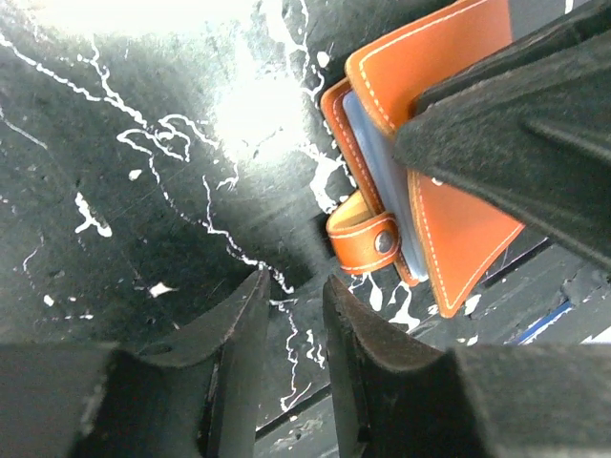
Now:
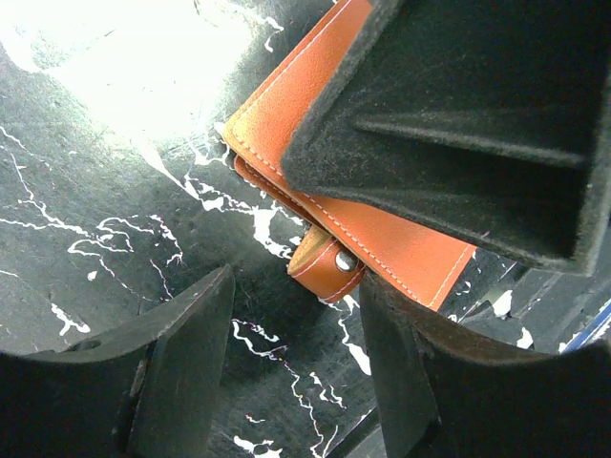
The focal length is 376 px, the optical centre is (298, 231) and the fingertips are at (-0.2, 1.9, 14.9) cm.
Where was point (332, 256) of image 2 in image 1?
[375, 233]
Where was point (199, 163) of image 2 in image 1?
[290, 88]
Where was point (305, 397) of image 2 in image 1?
[295, 352]
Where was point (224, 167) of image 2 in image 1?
[311, 102]
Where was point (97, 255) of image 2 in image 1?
[149, 153]
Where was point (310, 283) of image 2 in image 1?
[343, 249]
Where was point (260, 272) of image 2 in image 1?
[301, 221]
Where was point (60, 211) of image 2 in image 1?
[124, 87]
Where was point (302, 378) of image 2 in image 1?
[299, 333]
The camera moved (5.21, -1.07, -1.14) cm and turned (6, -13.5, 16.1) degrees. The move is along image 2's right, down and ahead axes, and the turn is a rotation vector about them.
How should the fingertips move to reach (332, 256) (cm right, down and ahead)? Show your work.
Same point in image 1: (375, 233)
Lens distortion: small
With the camera's turn undone = (375, 233) rotated by (-6, 13.5, -16.1) degrees = (476, 237)
Shift in x = 476 - 332 = 144 px
Pixels from centre = 476 - 298 = 178 px
Depth = (focal length * move right - pixels from centre * move ahead) / shift = (376 * 5.21 - 178 * (-1.14)) / 144 = (1958.96 - (-202.92)) / 144 = 2161.88 / 144 = 15.0 cm
Right of the camera = (x - centre x) * depth / focal length = (332 - 298) * 15.0 / 376 = 1.4 cm
Down from the camera = (y - centre y) * depth / focal length = (256 - 231) * 15.0 / 376 = 1.0 cm
Offset = (right, down, depth) - fingertips = (1.4, 1.0, 15.0) - (-0.2, 1.9, 14.9) = (1.6, -0.9, 0.1) cm
Between the fingers? maybe
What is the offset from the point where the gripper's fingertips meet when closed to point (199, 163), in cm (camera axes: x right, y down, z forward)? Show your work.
Same point in image 1: (290, 88)
Lens distortion: small
With the camera's turn undone = (290, 88) rotated by (-6, 13.5, -16.1) degrees = (344, 125)
Shift in x = 344 - 199 = 145 px
Pixels from centre = 344 - 298 = 46 px
Depth = (focal length * move right - pixels from centre * move ahead) / shift = (376 * 5.21 - 46 * (-1.14)) / 145 = (1958.96 - (-52.44)) / 145 = 2011.4 / 145 = 13.9 cm
Right of the camera = (x - centre x) * depth / focal length = (199 - 298) * 13.9 / 376 = -3.7 cm
Down from the camera = (y - centre y) * depth / focal length = (163 - 231) * 13.9 / 376 = -2.5 cm
Offset = (right, down, depth) - fingertips = (-3.7, -2.5, 13.9) - (-0.2, 1.9, 14.9) = (-3.5, -4.4, -1.0) cm
Between the fingers? no
